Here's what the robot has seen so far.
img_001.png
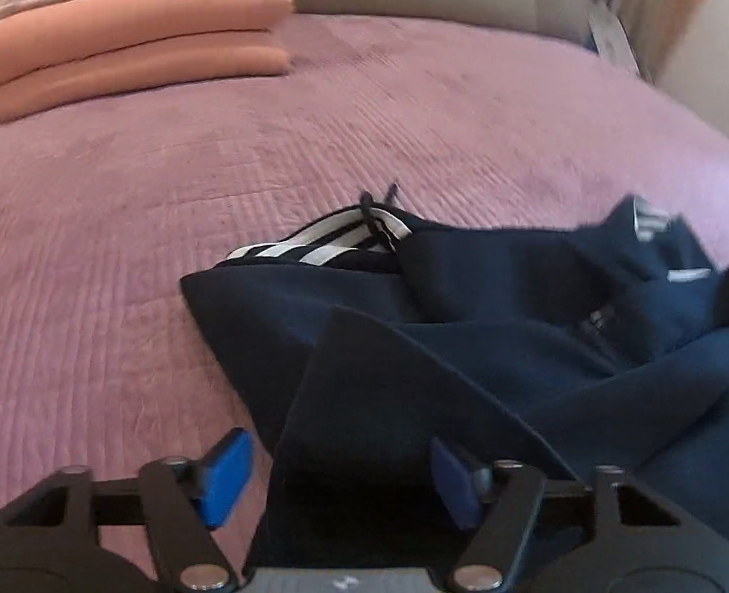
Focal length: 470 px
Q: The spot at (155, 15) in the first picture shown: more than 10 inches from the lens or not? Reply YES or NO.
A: YES
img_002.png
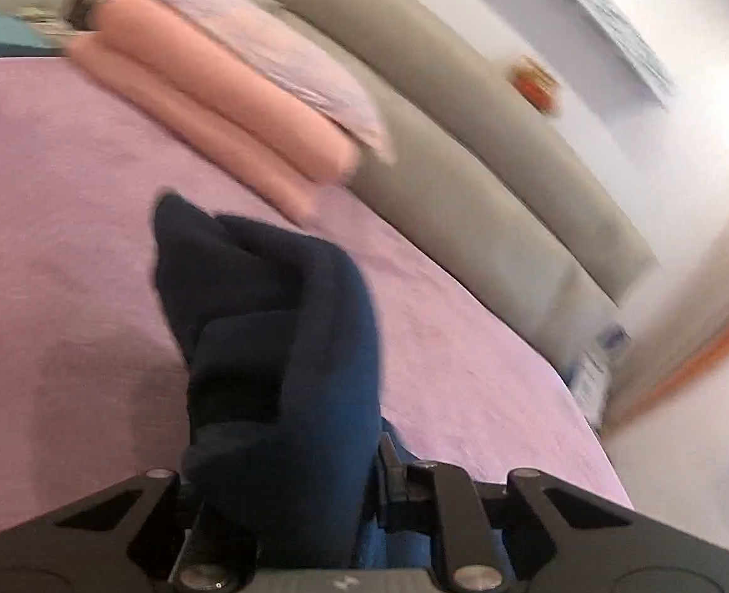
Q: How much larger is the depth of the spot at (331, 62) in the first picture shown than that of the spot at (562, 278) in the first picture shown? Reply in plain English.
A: Roughly 18.8 inches.
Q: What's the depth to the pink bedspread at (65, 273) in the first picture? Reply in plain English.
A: The depth is 12.9 inches.
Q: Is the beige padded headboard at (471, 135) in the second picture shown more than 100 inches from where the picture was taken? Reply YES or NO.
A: NO
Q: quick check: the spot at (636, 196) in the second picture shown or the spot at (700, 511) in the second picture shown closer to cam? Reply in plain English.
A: The spot at (700, 511) in the second picture shown is nearer the lens.
